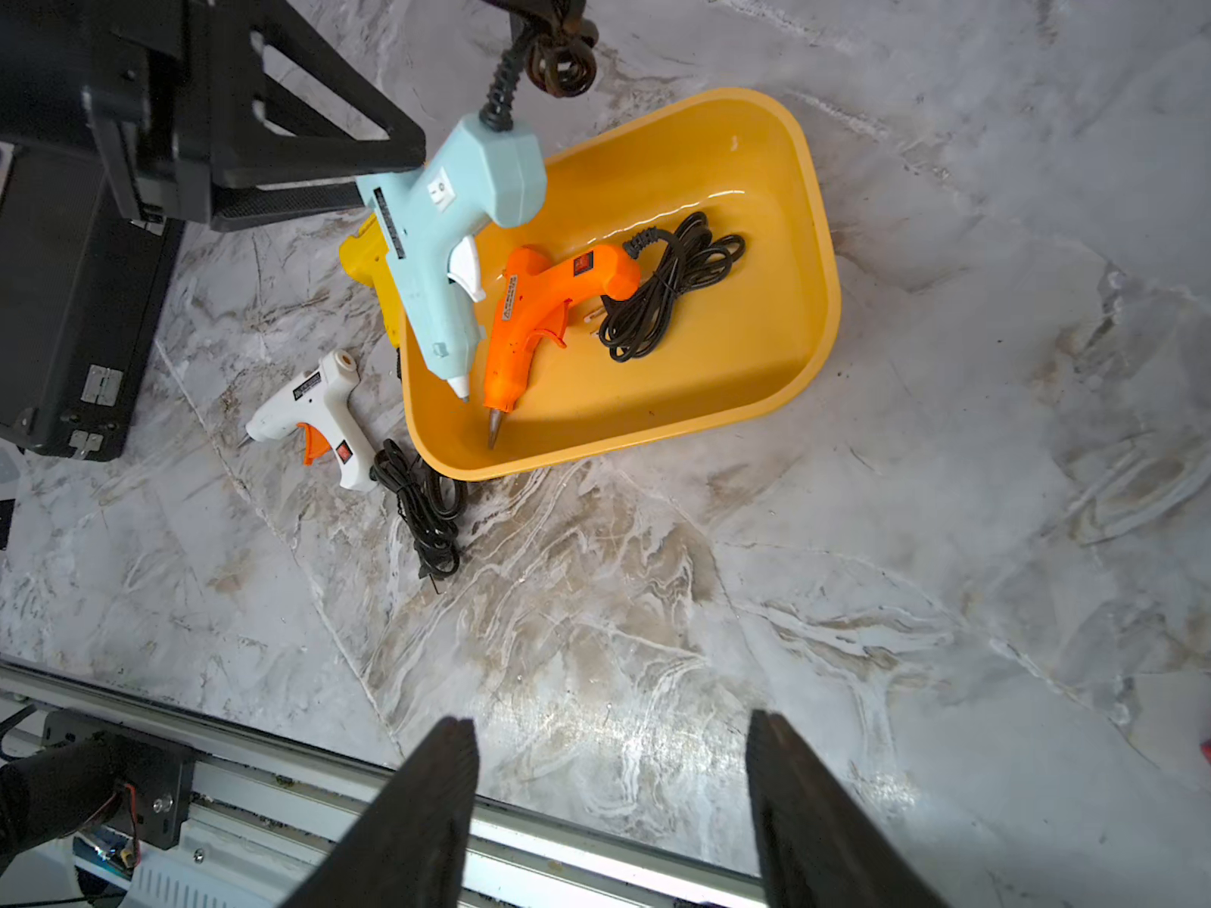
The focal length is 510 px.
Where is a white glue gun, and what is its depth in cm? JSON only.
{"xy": [308, 405], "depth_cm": 39.4}
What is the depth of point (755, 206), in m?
0.308
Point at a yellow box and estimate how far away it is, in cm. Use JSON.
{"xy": [717, 153], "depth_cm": 29.7}
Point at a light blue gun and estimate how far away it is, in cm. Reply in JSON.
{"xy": [484, 181], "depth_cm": 17.1}
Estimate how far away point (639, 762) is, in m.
0.294
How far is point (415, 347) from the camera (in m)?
0.314
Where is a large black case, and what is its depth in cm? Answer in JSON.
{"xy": [66, 304], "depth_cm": 45.7}
